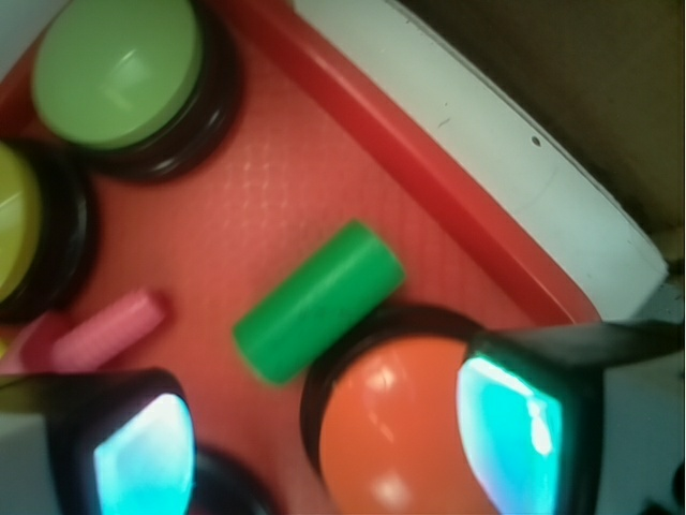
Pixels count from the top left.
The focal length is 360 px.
Estimate depth: the orange button located at [397, 428].
Options: 11.0 centimeters | 29.5 centimeters | 6.7 centimeters | 18.0 centimeters

11.0 centimeters

i need the depth for the green button located at [117, 72]
Options: 50.7 centimeters | 31.5 centimeters | 19.6 centimeters | 12.2 centimeters

12.2 centimeters

what is distance of pixel [215, 427] to the camera
Options: 14.7 centimeters | 10.1 centimeters | 6.9 centimeters | 4.7 centimeters

14.7 centimeters

which one is more distant pixel [342, 215] or the cylinder located at [317, 299]
Options: pixel [342, 215] | the cylinder located at [317, 299]

pixel [342, 215]

